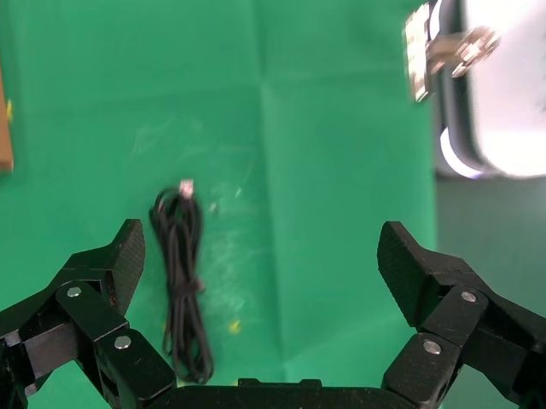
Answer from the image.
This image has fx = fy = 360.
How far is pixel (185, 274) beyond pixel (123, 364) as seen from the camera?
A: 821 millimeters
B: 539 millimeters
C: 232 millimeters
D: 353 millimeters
C: 232 millimeters

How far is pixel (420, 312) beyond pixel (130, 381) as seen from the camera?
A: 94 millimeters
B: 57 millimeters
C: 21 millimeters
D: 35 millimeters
B: 57 millimeters

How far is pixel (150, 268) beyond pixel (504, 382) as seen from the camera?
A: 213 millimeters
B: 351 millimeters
A: 213 millimeters

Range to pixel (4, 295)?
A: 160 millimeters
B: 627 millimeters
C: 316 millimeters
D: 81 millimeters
C: 316 millimeters

